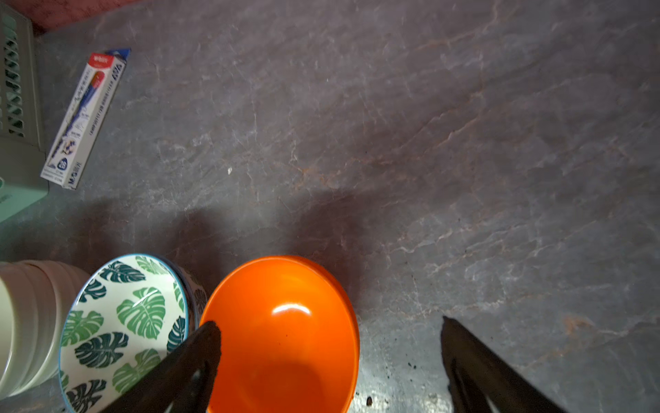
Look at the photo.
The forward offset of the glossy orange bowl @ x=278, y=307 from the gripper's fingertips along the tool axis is 71 mm.
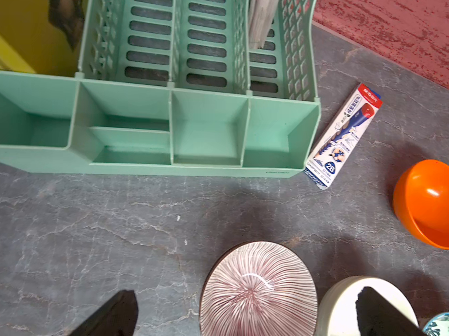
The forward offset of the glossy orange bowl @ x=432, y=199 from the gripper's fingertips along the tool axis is 227 mm.
